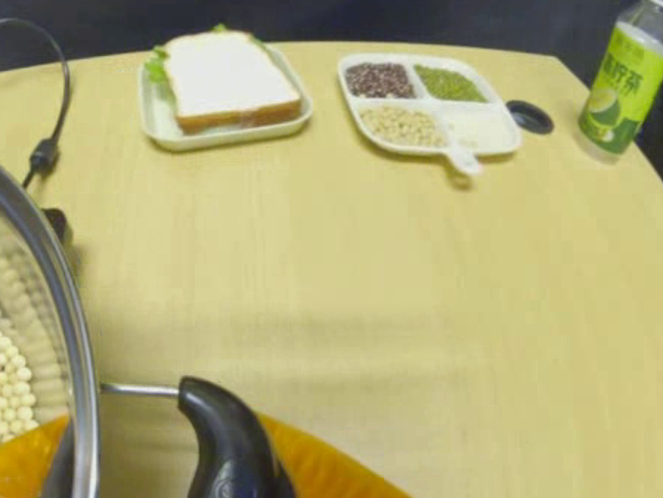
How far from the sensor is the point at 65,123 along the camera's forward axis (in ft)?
1.26

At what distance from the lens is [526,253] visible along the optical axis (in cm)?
35.3

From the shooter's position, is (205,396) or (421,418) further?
(421,418)

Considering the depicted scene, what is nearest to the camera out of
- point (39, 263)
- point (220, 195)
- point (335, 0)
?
point (39, 263)

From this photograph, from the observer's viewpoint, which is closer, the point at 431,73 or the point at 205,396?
the point at 205,396

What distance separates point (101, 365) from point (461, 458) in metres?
0.23

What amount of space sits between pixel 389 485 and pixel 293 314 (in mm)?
201

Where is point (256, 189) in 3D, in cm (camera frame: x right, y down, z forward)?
(-5.7, -5.1, 36.0)

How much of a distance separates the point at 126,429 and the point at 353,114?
12.98 inches

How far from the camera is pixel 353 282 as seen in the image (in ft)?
1.05

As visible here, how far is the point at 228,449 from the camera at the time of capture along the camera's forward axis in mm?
109

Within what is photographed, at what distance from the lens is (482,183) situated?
0.39 metres

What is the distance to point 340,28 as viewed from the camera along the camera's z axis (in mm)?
614

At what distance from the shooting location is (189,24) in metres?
0.55

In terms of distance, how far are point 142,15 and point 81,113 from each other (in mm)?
236

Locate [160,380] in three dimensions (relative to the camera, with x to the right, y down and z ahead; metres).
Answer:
(-0.097, 0.090, 0.259)

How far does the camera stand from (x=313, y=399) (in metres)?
0.27

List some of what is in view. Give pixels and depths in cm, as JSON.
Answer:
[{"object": "wooden table", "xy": [412, 274], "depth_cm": 33.1}]
